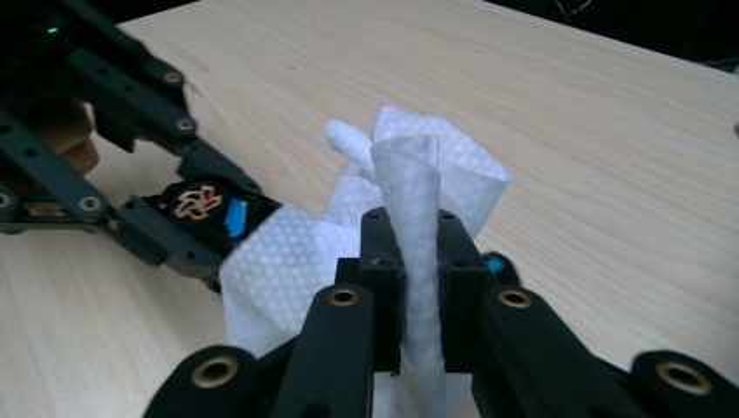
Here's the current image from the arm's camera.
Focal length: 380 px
Of the spot at pixel [617, 274] and the spot at pixel [311, 91], the camera is farther from the spot at pixel [311, 91].
The spot at pixel [274, 176] lies at roughly 244 mm from the camera.
The estimated depth of the spot at pixel [330, 23] from the camera is 408 mm.
The range from the camera to the spot at pixel [291, 77] is 330 mm.
